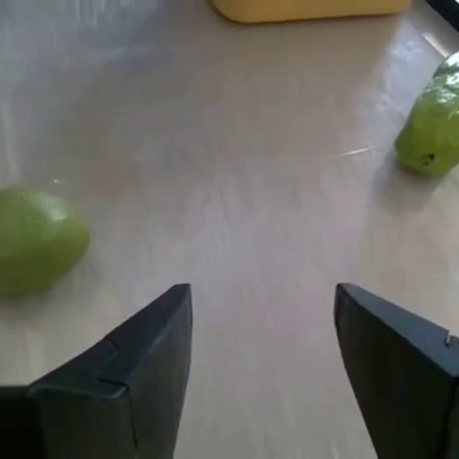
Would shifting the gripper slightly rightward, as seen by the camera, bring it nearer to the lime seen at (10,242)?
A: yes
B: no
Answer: B
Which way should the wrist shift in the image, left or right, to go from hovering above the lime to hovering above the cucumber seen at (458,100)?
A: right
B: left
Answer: A
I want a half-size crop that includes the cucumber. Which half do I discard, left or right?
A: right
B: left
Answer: B
